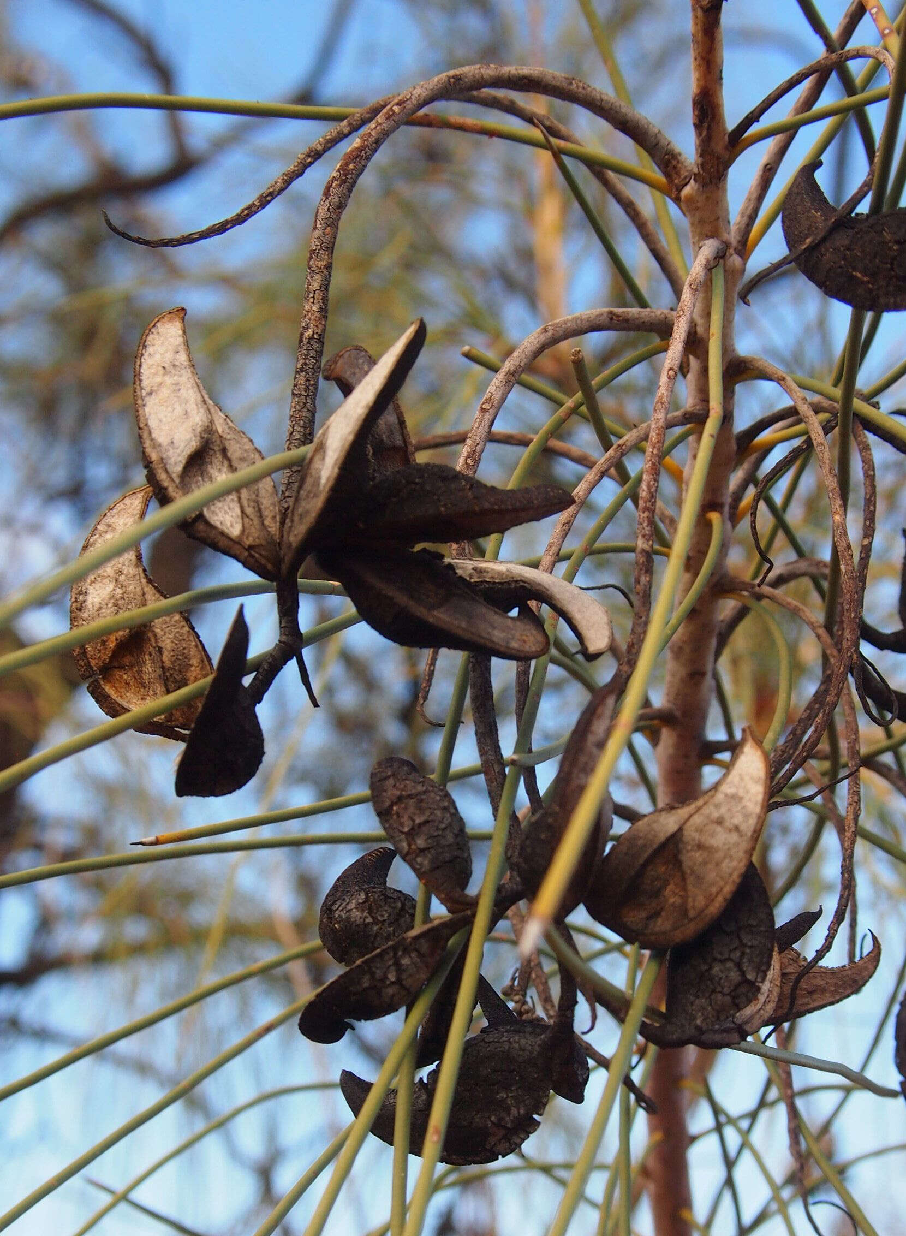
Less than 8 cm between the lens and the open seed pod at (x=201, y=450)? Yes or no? no
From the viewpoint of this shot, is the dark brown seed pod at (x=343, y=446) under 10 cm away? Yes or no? no
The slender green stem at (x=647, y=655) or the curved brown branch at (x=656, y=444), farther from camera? curved brown branch
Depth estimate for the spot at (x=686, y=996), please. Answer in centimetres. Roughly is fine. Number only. 19
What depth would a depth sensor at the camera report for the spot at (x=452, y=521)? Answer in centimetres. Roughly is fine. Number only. 18
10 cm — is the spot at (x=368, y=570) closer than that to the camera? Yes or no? no
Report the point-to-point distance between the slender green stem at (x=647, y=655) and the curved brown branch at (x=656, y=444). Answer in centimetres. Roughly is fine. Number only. 4
